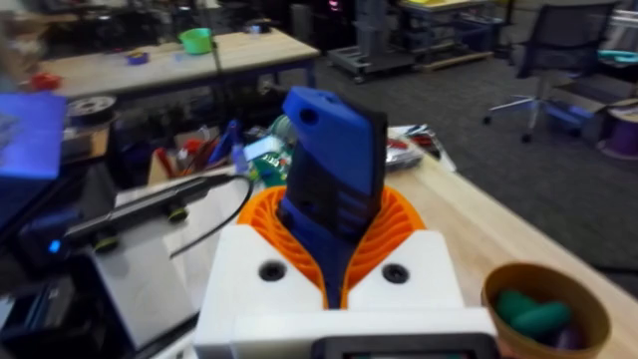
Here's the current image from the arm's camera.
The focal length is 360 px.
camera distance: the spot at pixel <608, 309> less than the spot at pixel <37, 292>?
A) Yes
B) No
B
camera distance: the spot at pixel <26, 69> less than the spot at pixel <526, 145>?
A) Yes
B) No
A
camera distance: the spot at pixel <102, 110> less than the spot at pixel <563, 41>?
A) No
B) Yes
B
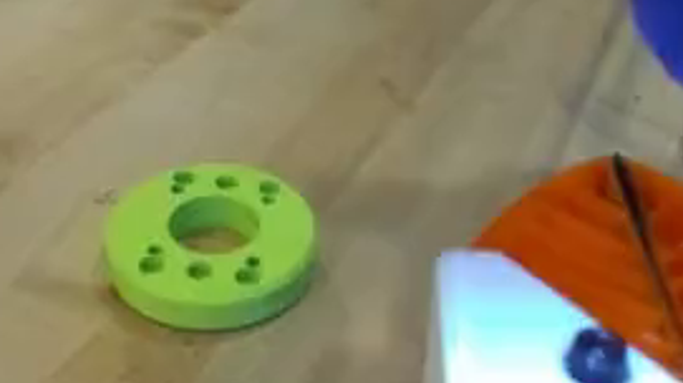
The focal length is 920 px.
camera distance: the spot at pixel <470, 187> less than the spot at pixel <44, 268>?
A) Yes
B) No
B
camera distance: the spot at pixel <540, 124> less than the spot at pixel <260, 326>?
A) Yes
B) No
B
